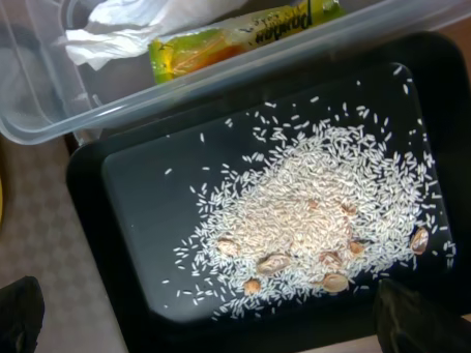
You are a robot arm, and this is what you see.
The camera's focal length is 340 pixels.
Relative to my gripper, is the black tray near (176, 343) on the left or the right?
left
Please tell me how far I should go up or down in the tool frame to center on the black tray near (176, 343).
0.171 m down
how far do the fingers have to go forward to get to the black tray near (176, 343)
approx. 0.132 m
